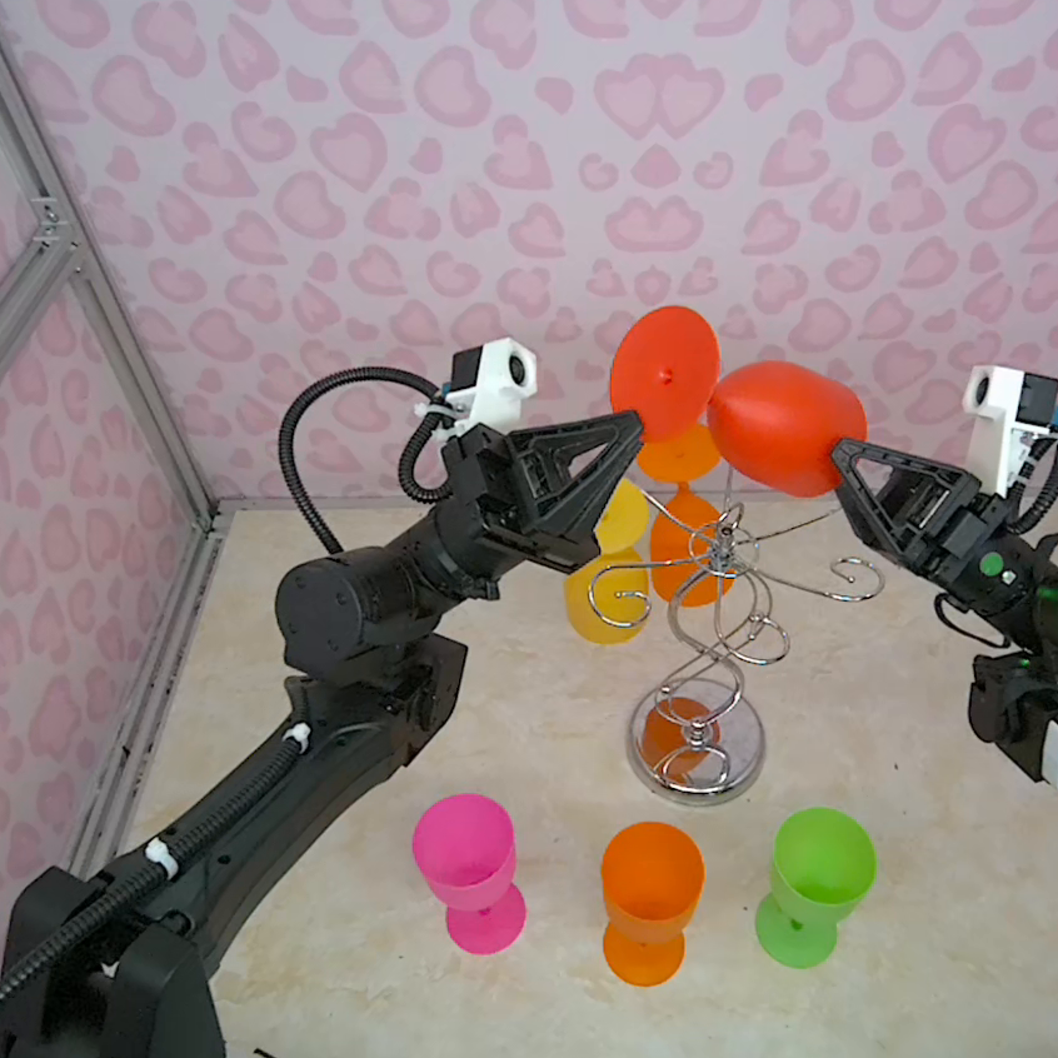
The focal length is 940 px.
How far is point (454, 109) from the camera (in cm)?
89.4
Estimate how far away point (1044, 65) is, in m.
0.868
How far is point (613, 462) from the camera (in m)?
0.521
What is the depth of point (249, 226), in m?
0.971
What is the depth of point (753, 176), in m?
0.943
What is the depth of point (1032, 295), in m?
1.047
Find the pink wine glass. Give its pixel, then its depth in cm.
(464, 846), 79.2 cm
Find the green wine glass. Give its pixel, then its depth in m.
(826, 867), 0.807 m
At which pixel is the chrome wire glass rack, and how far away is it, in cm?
(697, 739), 98.4 cm
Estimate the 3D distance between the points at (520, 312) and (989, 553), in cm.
64.7
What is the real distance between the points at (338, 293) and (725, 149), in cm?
44.1
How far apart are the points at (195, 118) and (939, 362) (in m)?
0.841
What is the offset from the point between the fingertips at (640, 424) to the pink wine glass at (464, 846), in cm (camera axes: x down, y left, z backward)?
31.3, 13.8, -26.8
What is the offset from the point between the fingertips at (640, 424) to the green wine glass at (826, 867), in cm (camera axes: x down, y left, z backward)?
33.5, -17.2, -28.2
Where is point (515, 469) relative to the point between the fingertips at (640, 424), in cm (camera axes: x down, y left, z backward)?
2.4, 7.1, -1.1
